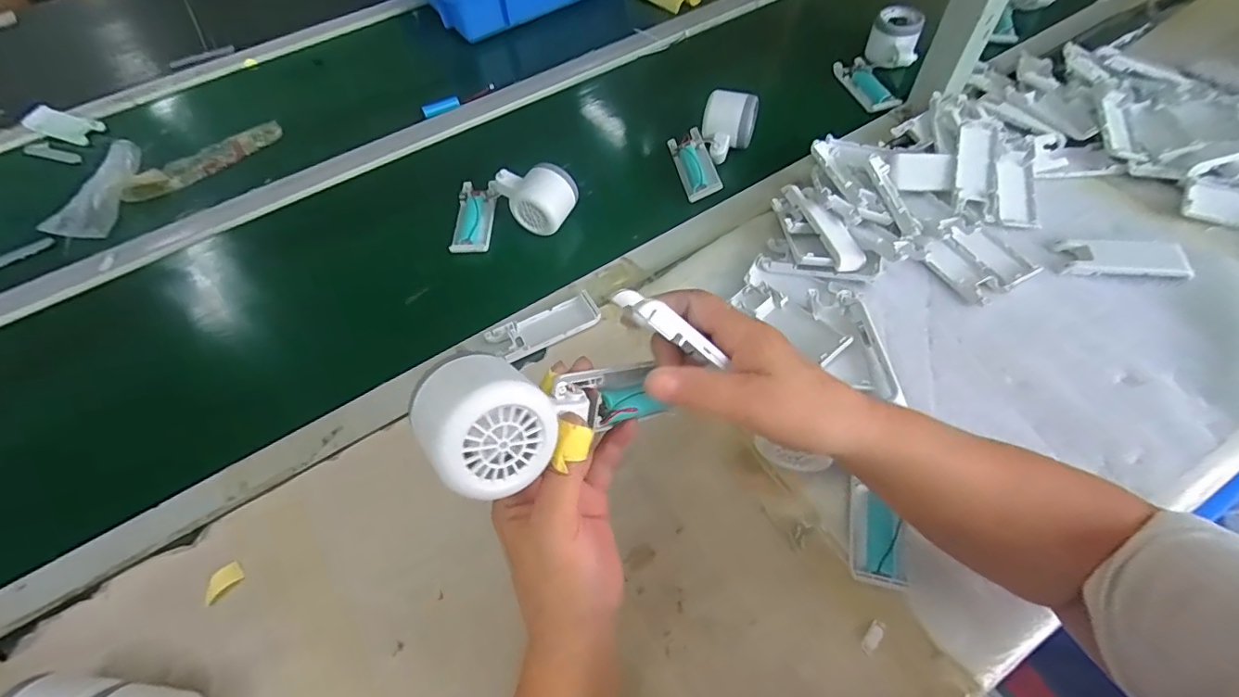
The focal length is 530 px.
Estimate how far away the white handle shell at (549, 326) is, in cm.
49.9
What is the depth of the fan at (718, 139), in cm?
59.7
